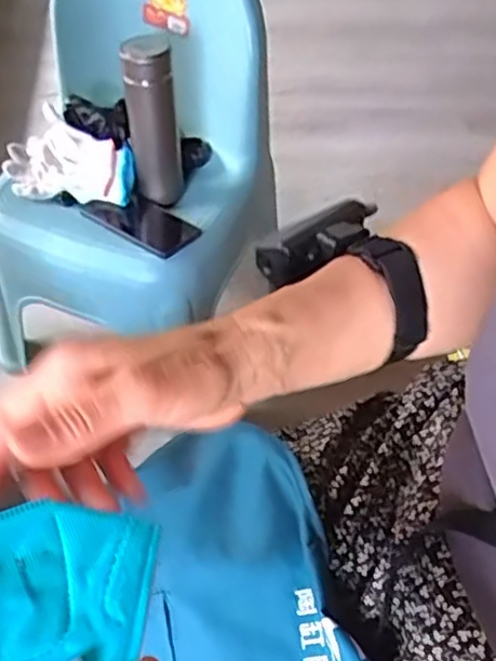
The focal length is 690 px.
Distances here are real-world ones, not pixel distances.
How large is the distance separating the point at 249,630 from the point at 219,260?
62.9 cm

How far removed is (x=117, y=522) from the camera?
0.301m

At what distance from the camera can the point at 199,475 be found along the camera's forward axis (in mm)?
470

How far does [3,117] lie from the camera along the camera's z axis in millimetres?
1732

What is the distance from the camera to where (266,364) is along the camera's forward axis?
34.1cm

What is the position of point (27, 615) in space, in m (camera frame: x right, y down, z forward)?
(-0.092, 0.119, 0.266)

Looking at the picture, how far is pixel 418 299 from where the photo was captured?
1.299ft

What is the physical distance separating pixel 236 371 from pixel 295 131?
1290 mm

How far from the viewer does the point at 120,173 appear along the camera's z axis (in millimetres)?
953

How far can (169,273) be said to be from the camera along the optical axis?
0.915 metres

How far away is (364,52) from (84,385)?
1.619 m

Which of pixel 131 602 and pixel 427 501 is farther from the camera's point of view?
pixel 427 501

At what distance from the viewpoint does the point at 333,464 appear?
480 millimetres

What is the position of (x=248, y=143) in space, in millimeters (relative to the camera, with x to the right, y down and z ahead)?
(-2, -236, 1002)

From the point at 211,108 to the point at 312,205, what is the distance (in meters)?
0.453

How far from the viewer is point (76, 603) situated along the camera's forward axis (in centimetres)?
26.9

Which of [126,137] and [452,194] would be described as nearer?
[452,194]

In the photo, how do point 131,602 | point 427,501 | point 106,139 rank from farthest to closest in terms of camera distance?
point 106,139 → point 427,501 → point 131,602

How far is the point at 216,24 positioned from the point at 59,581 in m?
0.872

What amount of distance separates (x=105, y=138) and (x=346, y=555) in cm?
70.0

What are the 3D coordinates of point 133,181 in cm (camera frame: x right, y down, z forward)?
(-15.2, -18.3, 96.5)

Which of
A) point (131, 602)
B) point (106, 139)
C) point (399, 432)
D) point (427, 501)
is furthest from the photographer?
point (106, 139)

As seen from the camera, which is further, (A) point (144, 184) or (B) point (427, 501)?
(A) point (144, 184)
